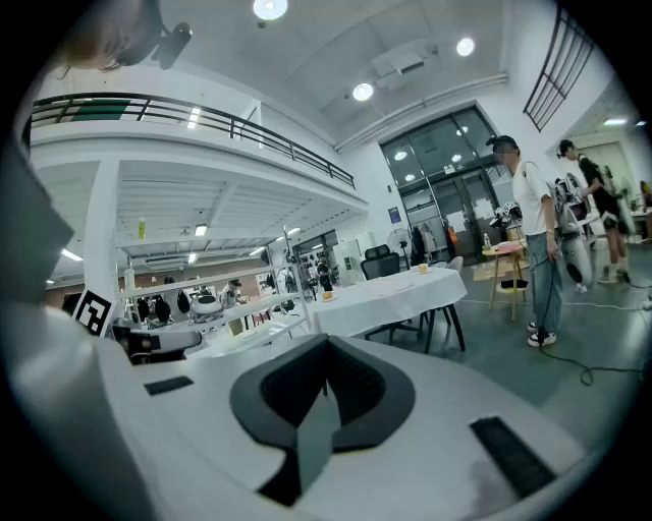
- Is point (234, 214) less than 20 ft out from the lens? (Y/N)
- Y
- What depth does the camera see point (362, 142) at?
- 15.0 ft
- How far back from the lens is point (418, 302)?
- 3.1 ft
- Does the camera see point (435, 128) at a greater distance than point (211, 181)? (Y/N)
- Y
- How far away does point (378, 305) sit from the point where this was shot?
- 3.2 ft
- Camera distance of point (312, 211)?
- 14.1 ft
